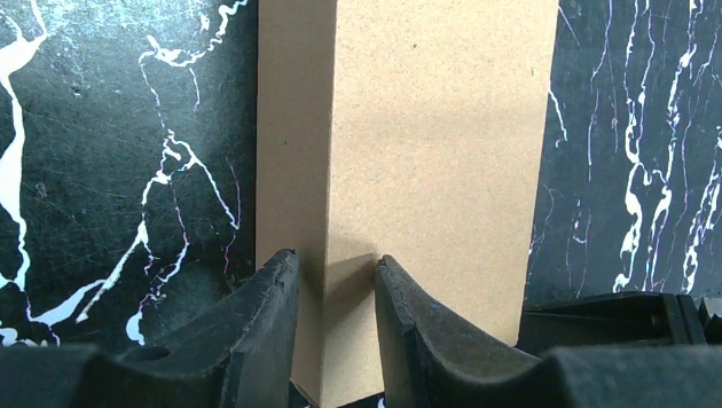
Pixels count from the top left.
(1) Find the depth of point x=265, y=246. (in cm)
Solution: 16.9
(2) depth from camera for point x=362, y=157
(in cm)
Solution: 13.9
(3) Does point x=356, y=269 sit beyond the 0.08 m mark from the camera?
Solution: Yes
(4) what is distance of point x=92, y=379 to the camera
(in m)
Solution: 0.034
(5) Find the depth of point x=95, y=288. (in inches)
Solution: 6.0
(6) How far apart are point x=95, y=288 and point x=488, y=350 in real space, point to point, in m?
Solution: 0.128
